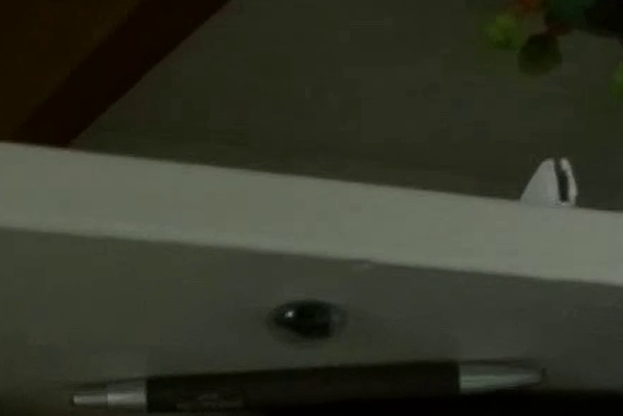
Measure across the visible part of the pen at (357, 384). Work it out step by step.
Actual size ≈ 13.7 cm
Opposite edges: (72, 401), (544, 374)
Apparent size = √((544 - 72)² + (401 - 374)²) = 473 px
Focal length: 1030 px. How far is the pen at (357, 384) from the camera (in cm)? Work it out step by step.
Distance from the camera = focal length · actual size / apparent size = 1030 · 13.7 / 473 = 29.8 cm
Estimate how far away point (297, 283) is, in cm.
24.4
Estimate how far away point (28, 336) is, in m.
0.27
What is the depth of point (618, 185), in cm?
74.4
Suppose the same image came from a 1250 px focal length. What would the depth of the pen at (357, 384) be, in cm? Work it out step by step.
Distance from the camera = focal length · actual size / apparent size = 1250 · 13.7 / 473 = 36.2 cm
